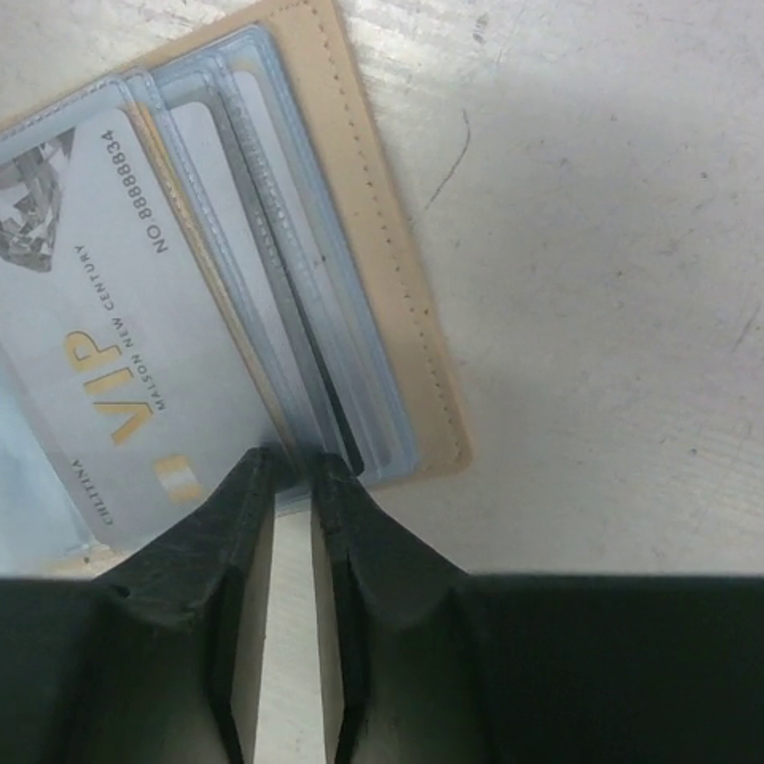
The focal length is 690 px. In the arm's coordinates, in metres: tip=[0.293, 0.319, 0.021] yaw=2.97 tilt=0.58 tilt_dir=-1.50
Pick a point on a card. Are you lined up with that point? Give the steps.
Card: at (58, 245)
Where the gripper would land: (291, 461)
Error right in the picture ≈ -0.048 m
Error up in the picture ≈ 0.047 m
Picture right, in the arm's axes = (cos(yaw), sin(yaw)) = (cos(2.97), sin(2.97)) = (-0.985, 0.171)
Picture up, in the arm's axes = (-sin(yaw), cos(yaw)) = (-0.171, -0.985)
Move = error right × picture right + error up × picture up = -0.048 × (-0.985, 0.171) + 0.047 × (-0.171, -0.985) = (0.039, -0.055) m
Goal = tip + move = (0.293, 0.319) + (0.039, -0.055) = (0.332, 0.264) m
Length of the move = √(0.039² + (-0.055)²) = 0.067 m
Lined up (within 0.02 m)? 0.067 ≥ 0.02, so no
